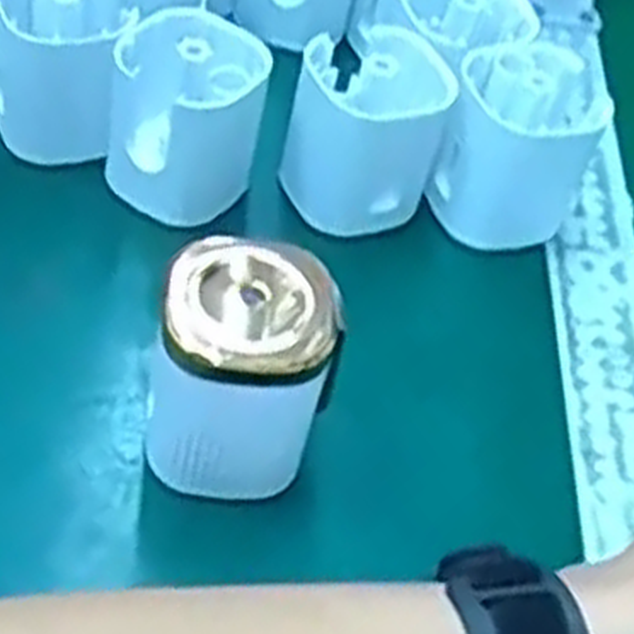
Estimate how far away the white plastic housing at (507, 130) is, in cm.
51.0
